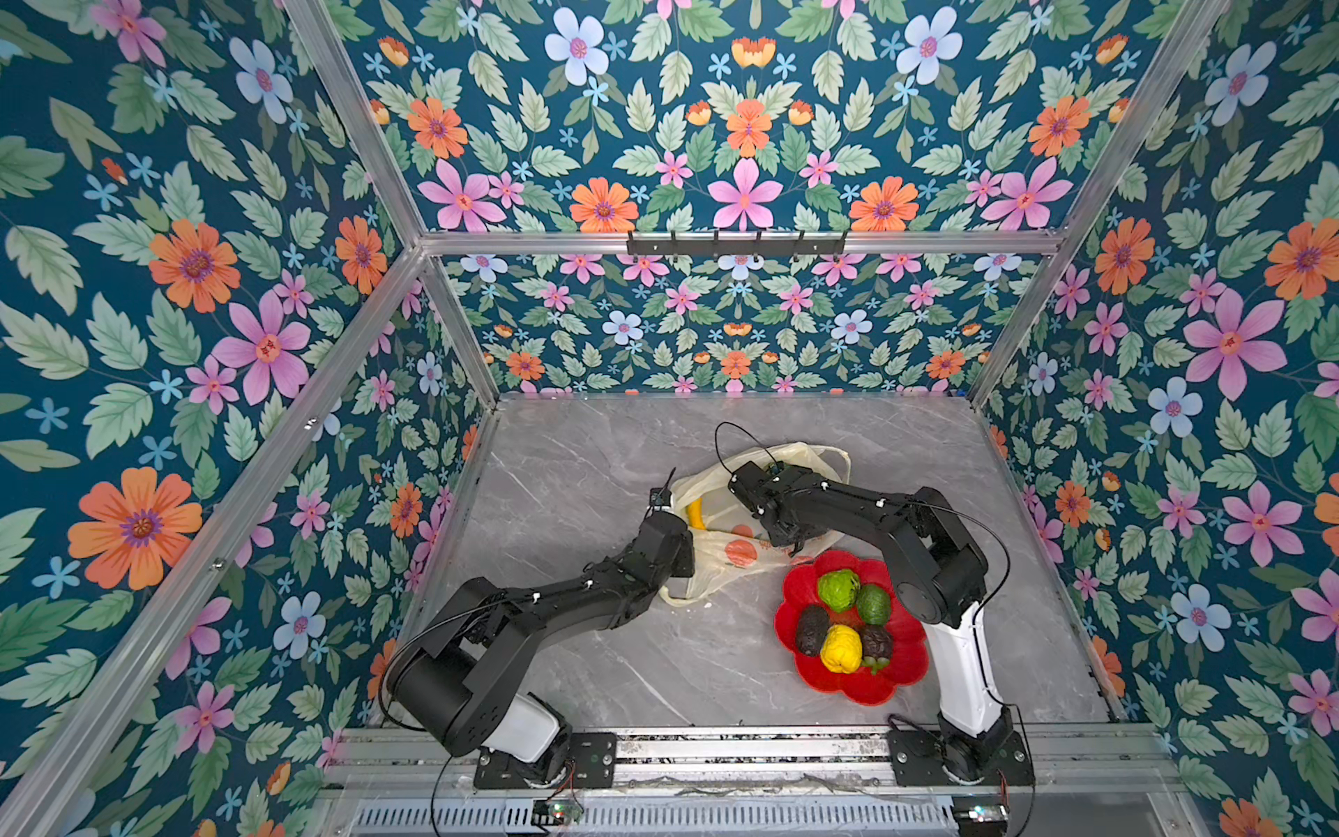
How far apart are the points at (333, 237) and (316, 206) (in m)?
0.047
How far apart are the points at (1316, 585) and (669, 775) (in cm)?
83.1
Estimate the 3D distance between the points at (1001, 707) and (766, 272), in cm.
81.6
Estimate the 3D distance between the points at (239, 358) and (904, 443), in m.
1.143
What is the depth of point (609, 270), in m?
1.015
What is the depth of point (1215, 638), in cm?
69.4
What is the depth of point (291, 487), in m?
0.695
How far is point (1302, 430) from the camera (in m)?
0.591
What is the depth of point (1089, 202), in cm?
88.2
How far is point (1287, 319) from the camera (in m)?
0.605
